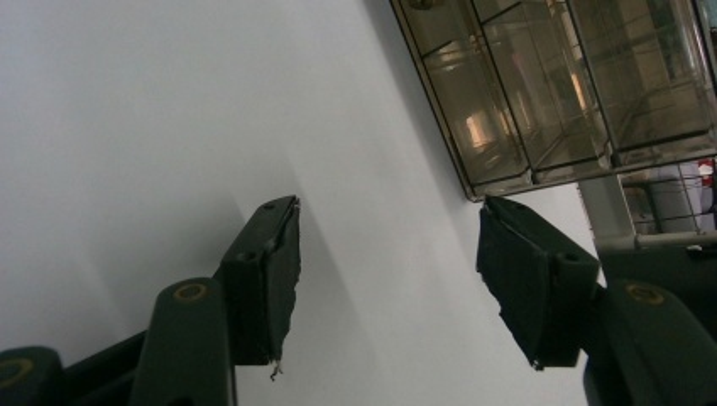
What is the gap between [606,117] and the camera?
0.150 m

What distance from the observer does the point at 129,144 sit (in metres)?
0.099

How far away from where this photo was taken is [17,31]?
8.7cm

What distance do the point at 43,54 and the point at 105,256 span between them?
2.04 inches

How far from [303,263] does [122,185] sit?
0.195 feet

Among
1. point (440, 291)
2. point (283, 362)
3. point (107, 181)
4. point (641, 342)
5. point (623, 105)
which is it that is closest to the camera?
point (641, 342)

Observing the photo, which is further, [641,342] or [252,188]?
[252,188]

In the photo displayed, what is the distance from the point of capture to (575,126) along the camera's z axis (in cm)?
15.9

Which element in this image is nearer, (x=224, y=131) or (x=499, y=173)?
(x=224, y=131)

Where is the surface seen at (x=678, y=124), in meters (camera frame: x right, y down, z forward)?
(0.120, -0.029, 0.137)

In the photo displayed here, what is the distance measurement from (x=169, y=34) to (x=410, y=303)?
13.4 centimetres

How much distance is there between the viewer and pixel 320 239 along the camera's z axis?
135 millimetres

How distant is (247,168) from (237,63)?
0.037 m

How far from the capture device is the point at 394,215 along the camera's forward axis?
0.536 ft

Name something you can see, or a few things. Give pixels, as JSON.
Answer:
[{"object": "clear drawer box", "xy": [558, 83]}]

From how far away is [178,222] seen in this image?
104 mm

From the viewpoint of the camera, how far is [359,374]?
0.136 metres

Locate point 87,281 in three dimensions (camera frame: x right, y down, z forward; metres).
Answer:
(-0.065, 0.019, 0.088)
